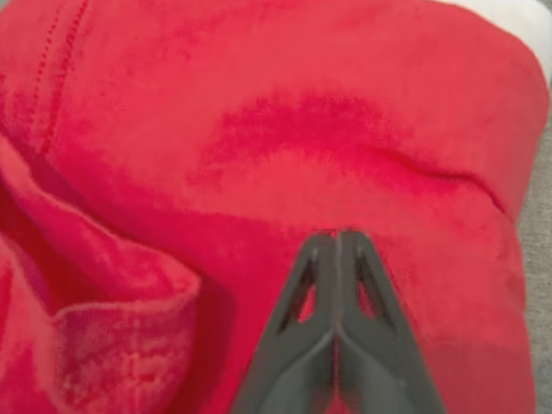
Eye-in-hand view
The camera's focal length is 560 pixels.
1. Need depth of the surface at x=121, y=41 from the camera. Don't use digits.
Fifteen centimetres
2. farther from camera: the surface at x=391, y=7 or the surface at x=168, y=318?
The surface at x=391, y=7
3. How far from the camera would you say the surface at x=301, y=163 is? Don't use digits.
Fourteen centimetres
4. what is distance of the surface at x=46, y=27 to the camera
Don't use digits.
Fifteen centimetres
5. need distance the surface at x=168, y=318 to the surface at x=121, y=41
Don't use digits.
Eight centimetres
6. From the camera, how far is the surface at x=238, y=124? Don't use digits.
Fourteen centimetres
